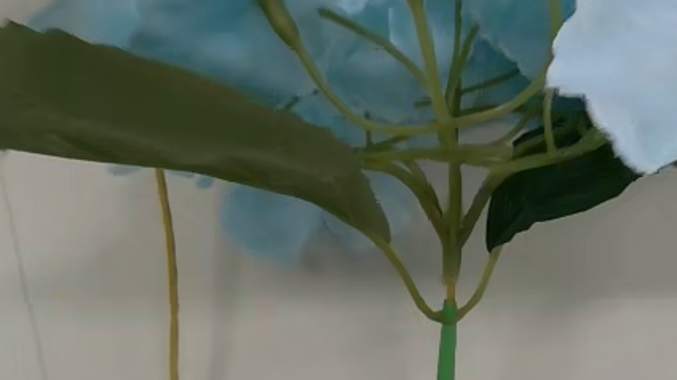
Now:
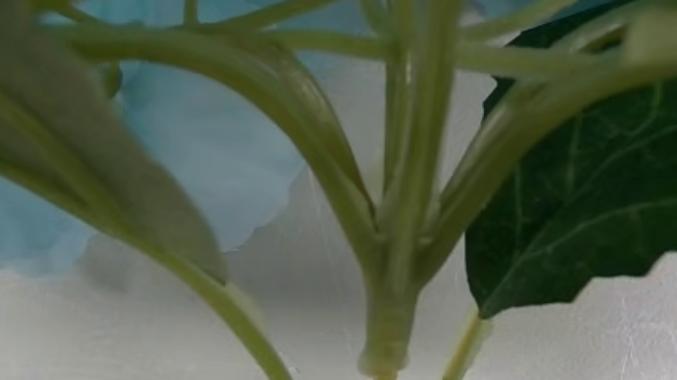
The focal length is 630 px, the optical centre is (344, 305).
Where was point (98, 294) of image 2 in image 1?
[307, 274]
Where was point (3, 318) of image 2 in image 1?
[256, 289]
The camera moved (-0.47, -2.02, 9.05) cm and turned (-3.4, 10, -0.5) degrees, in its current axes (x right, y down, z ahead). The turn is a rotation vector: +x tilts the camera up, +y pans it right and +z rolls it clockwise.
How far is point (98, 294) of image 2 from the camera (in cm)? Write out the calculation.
Match in image 1: (307, 274)
Lens distortion: small
Without the rotation = (307, 274) rotated by (3.4, -10, 0.5) degrees = (194, 234)
Parallax in x = 194 - 98 = 96 px
Pixels from centre = 194 - 344 = -150 px
Depth = (focal length * move right - pixels from centre * move ahead) / parallax = (630 * (-0.47) - (-150) * 9.05) / 96 = (-296.1 - (-1357.5)) / 96 = 1061.4 / 96 = 11.1 cm
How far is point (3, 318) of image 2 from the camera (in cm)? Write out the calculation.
Match in image 1: (256, 289)
Lens distortion: small
Without the rotation = (256, 289) rotated by (3.4, -10, 0.5) degrees = (140, 249)
Parallax in x = 140 - 3 = 137 px
Pixels from centre = 140 - 344 = -204 px
Depth = (focal length * move right - pixels from centre * move ahead) / parallax = (630 * (-0.47) - (-204) * 9.05) / 137 = (-296.1 - (-1846.2)) / 137 = 1550.1 / 137 = 11.3 cm
